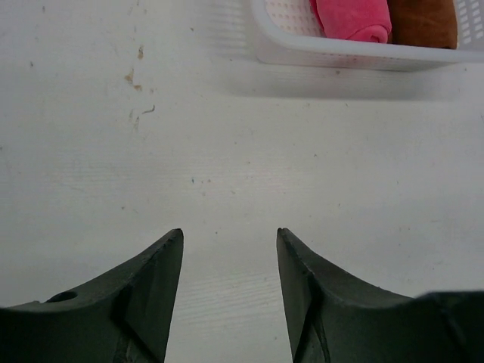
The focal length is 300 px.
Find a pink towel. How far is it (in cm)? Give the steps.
Position in the image: (361, 20)
Opposite edges: (318, 21), (389, 21)
Size in the image = 389 - 318 = 71 px
True size: about 8.1 cm
Depth = focal length * true size / size in the image = 300 * 8.1 / 71 = 34.2 cm
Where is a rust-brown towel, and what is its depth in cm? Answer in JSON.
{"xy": [422, 23], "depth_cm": 37.7}
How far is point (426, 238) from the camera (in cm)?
41.4
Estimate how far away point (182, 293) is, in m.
0.310
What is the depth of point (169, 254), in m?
0.116
